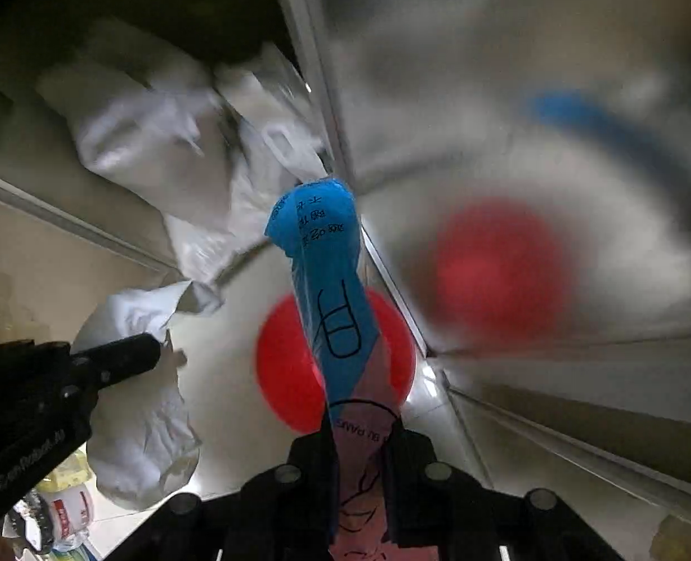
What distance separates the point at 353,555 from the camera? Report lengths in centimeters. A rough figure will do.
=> Estimated at 8 cm.
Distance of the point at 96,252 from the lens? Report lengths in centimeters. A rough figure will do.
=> Looks like 37 cm.
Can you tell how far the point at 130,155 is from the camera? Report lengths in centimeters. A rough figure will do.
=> Looks like 33 cm.
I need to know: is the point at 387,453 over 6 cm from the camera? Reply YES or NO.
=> YES
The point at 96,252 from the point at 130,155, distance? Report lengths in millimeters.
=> Estimated: 143 mm.
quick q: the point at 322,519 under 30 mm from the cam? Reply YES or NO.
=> NO
